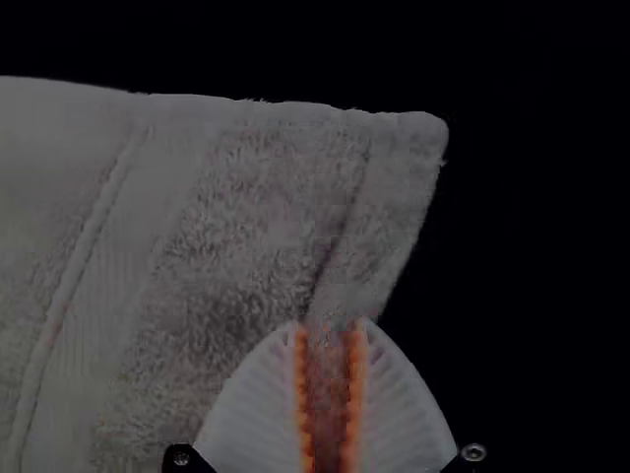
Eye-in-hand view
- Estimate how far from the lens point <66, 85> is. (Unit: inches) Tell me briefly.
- Point <66, 85> lies at roughly 7.6 in from the camera.
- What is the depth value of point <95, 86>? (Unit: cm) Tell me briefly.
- The camera sees point <95, 86> at a depth of 19.2 cm.
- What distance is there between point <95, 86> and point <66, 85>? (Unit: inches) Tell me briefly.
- The distance of point <95, 86> from point <66, 85> is about 0.6 in.
